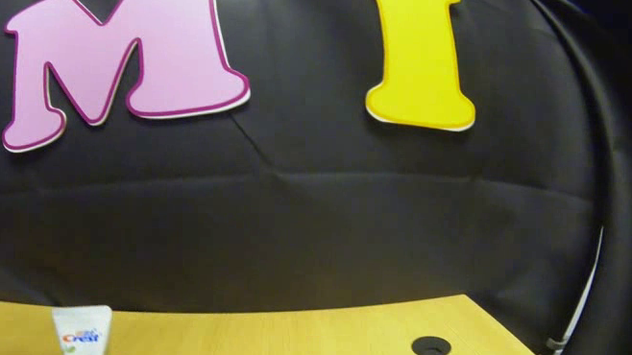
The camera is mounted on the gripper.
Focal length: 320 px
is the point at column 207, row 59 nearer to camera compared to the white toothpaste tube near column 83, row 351 No
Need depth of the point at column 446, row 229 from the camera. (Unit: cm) 42.9 cm
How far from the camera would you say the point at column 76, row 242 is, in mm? 347 mm
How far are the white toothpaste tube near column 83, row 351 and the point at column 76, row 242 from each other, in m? 0.300 m
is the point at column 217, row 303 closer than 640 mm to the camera Yes
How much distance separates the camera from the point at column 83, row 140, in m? 0.316 m
